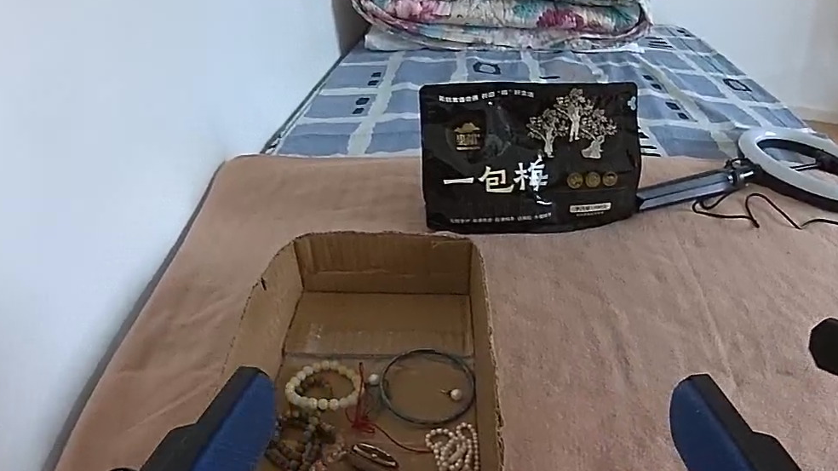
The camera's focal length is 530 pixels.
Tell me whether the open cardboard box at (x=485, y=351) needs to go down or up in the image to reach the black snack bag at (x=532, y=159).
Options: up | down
up

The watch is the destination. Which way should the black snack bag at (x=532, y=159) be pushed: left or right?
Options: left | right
left

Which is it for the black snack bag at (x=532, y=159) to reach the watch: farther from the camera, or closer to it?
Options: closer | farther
closer

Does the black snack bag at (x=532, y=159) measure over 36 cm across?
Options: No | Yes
No

